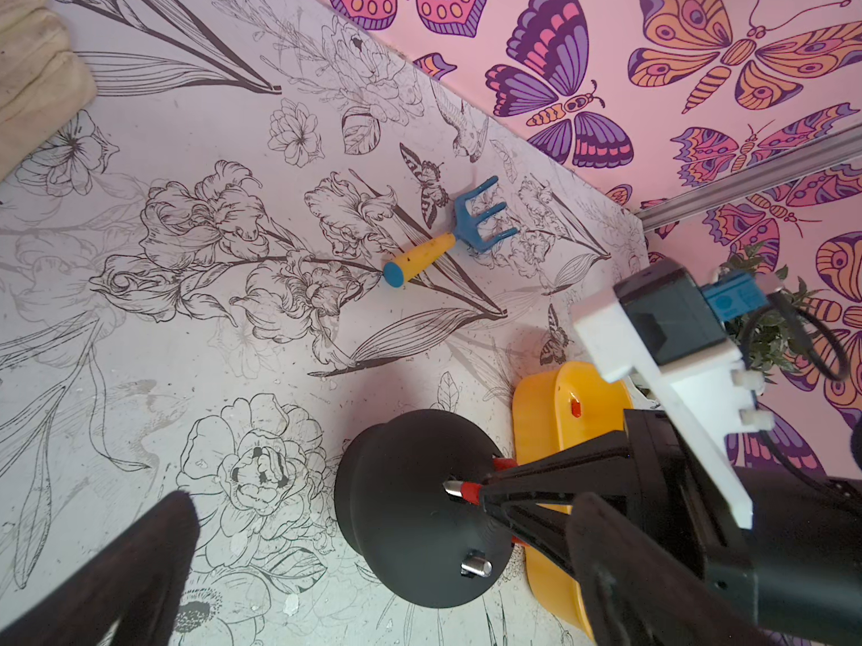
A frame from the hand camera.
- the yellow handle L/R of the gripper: right
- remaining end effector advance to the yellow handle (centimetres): 27.0
